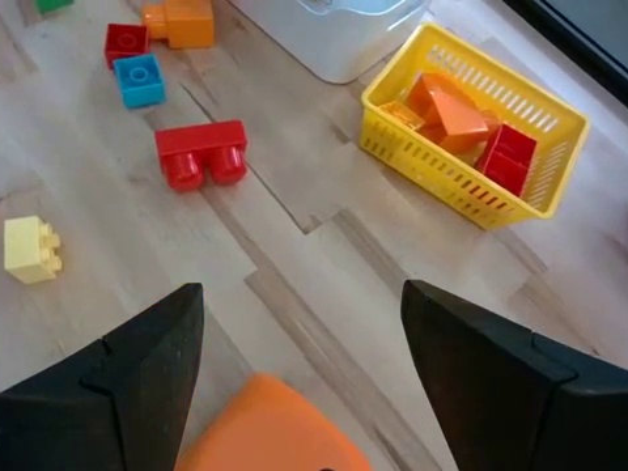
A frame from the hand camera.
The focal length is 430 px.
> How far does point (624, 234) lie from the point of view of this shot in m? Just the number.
0.385
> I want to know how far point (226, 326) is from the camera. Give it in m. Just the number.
0.278
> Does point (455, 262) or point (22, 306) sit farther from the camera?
point (455, 262)
